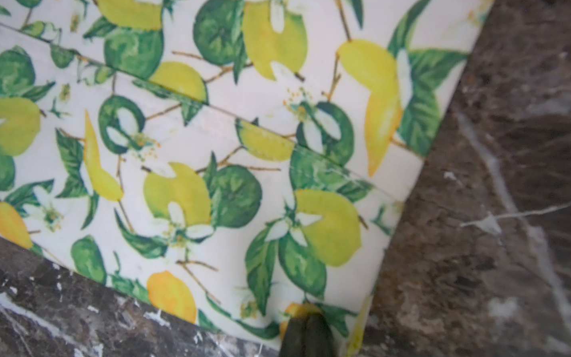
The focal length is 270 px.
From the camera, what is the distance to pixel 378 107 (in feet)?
0.269

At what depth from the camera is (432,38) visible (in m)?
0.075

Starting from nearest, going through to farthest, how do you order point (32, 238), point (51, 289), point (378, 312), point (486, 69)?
point (486, 69)
point (378, 312)
point (32, 238)
point (51, 289)

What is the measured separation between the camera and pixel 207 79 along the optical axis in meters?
0.091

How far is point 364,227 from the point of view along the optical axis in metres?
0.089

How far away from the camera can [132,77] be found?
9.9 centimetres

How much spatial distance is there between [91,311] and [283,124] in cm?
14.2

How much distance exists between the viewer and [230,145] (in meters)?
0.092

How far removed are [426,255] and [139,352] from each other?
14.3cm

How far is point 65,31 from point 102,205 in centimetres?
6.3

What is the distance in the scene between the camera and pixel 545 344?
0.079m

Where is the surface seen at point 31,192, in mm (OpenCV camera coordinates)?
(-101, 5, 117)

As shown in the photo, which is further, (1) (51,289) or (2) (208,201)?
(1) (51,289)

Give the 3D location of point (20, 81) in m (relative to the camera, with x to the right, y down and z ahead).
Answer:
(-0.104, -0.036, 0.115)

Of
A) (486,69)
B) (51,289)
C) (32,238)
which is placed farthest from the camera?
(51,289)

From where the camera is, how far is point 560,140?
0.071 m

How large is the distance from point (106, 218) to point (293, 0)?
10.2cm

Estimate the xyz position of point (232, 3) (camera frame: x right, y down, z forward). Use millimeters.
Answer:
(-16, -51, 85)

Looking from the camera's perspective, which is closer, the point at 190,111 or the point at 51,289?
the point at 190,111

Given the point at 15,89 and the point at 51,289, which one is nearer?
the point at 15,89

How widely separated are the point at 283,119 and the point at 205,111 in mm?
26

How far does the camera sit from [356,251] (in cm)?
9.1

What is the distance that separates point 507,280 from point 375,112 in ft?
0.215
